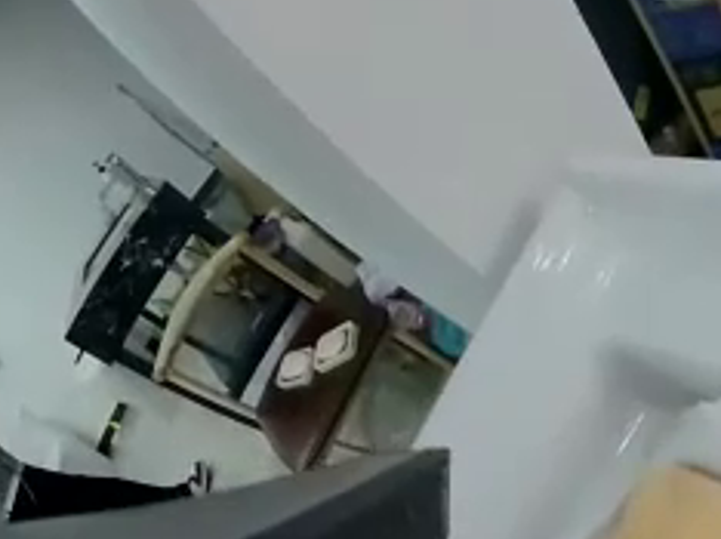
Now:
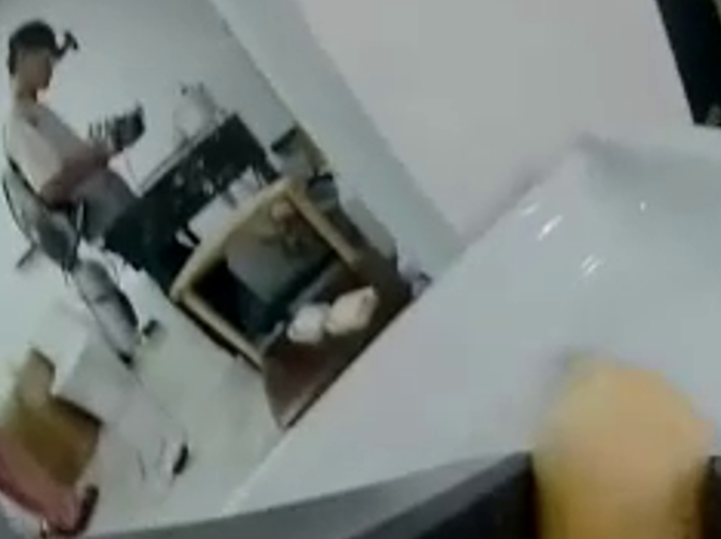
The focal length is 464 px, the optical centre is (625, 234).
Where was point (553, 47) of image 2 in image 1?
[518, 98]
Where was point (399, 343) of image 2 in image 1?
[472, 374]
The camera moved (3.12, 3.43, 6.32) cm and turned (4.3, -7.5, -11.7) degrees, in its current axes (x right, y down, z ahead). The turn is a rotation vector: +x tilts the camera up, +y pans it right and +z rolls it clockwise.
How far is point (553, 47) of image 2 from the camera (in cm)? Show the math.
In image 1: (518, 98)
Lens distortion: too large to triangulate
Estimated depth ≈ 28.7 cm
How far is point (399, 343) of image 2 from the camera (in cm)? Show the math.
In image 1: (472, 374)
Lens distortion: too large to triangulate
Estimated depth ≈ 19.5 cm
